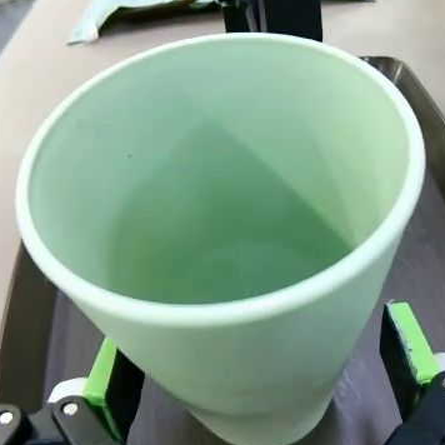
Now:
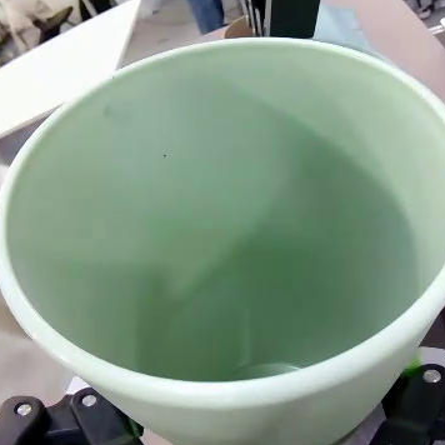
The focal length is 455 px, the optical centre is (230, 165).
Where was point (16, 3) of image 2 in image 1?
out of view
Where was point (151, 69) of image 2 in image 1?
moved
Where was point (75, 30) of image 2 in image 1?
out of view
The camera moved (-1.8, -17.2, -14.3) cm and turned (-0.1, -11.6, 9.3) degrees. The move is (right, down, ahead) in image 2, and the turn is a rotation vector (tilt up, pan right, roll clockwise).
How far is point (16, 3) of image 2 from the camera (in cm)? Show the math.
Same point in image 1: out of view, so can't triangulate
Depth by eye ~ 440.5 cm
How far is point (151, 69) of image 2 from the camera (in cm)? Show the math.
Same point in image 1: it moved, so can't triangulate
Depth by eye ~ 11.9 cm
